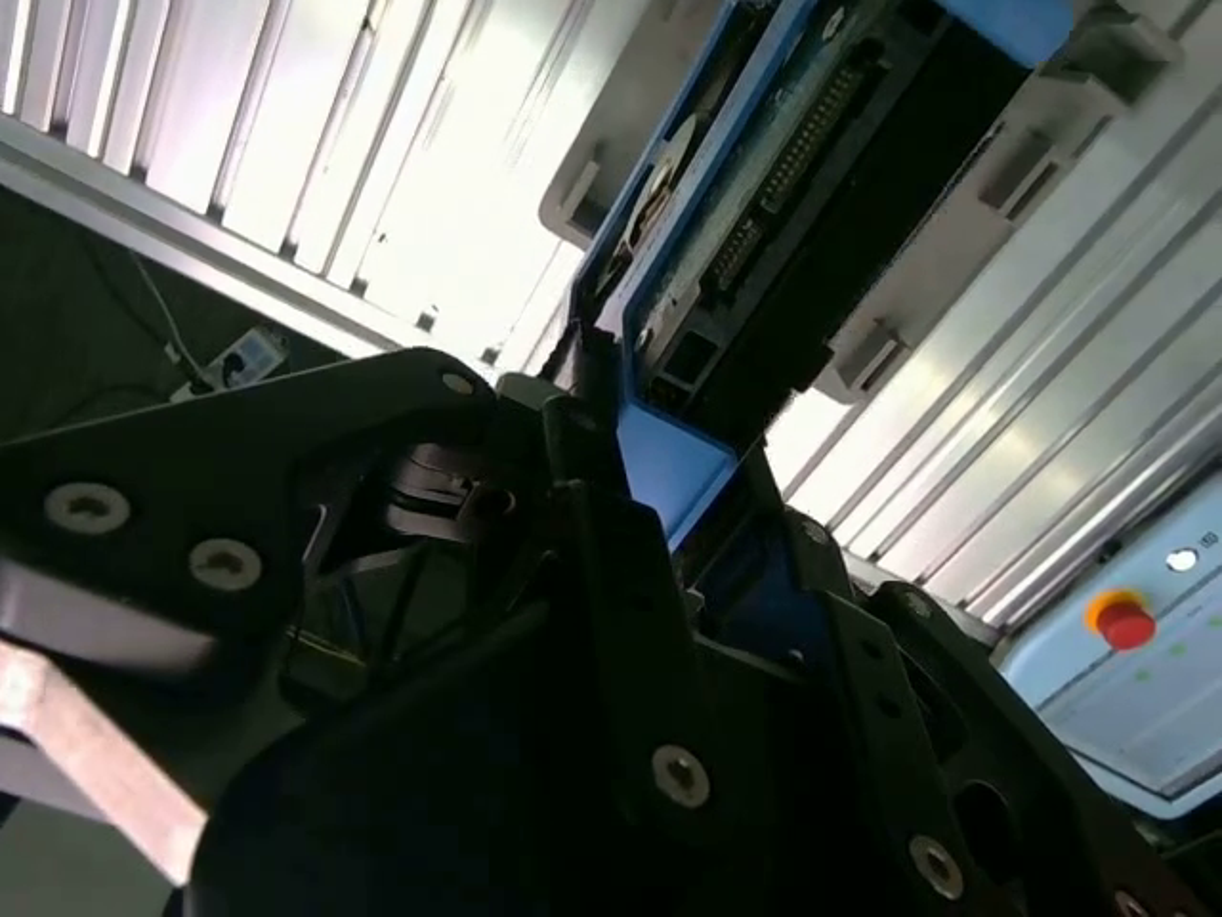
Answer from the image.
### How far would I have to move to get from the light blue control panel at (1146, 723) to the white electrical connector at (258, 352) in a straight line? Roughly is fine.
~131 centimetres

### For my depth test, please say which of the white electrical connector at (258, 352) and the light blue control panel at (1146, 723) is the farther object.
the white electrical connector

